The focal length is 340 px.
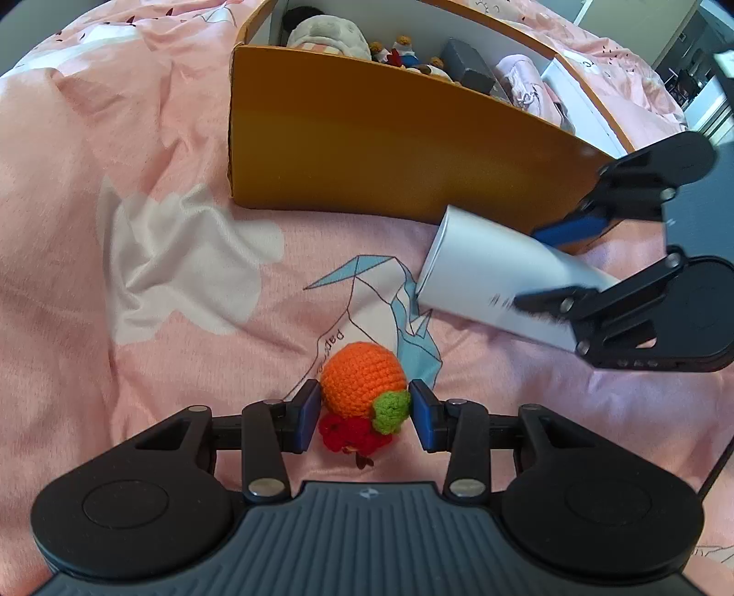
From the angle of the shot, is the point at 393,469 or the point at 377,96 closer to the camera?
the point at 377,96

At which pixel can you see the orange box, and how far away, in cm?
[390, 151], 17.1 cm

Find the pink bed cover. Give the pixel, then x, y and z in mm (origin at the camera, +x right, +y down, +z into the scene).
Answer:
(138, 138), at (-154, -114, 171)

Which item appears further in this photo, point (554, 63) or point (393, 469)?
point (554, 63)

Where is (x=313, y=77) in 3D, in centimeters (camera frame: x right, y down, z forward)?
(-2.4, -10.2, 12.6)

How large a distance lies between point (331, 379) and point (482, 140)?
0.474 feet

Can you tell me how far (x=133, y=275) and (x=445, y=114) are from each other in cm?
19.5

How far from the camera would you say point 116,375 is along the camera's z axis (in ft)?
0.490

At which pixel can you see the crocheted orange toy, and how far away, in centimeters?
(363, 381), 14.0 centimeters

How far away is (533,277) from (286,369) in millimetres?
151

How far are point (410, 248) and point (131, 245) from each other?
6.98 inches

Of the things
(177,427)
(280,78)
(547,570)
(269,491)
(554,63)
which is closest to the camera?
(547,570)

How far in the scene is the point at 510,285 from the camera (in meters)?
0.193

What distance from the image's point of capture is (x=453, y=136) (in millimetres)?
161

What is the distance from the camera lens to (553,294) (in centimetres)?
17.0

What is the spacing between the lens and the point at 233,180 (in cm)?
18.3

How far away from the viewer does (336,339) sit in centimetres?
19.2

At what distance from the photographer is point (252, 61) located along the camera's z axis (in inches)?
4.46

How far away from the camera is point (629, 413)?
0.681ft

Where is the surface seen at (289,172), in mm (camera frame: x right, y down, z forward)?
(-44, -77, 180)
